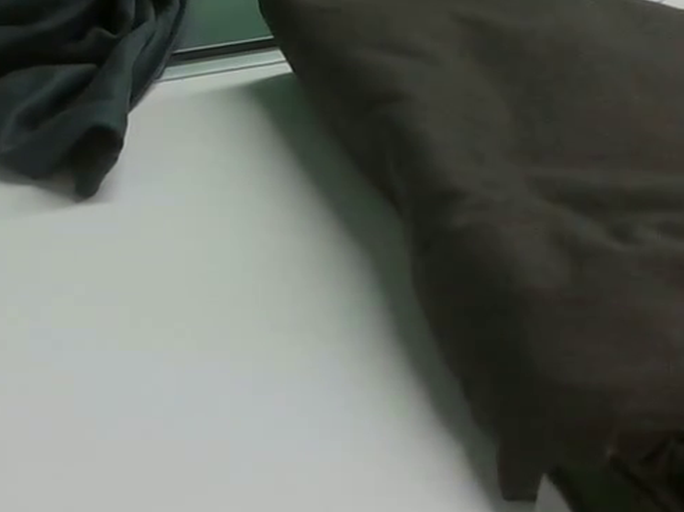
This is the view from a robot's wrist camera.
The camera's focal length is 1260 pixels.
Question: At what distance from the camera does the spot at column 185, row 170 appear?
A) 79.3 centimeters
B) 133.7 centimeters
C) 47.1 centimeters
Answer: C) 47.1 centimeters

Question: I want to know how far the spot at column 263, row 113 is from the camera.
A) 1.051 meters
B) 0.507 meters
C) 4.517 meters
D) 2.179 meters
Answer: B) 0.507 meters

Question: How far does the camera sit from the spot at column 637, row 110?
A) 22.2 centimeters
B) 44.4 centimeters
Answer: B) 44.4 centimeters

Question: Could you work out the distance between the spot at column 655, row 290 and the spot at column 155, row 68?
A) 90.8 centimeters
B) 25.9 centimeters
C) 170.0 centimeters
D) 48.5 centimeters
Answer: B) 25.9 centimeters

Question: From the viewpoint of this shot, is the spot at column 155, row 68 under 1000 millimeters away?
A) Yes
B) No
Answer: A) Yes

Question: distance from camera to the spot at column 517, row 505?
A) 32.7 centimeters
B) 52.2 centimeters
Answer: A) 32.7 centimeters

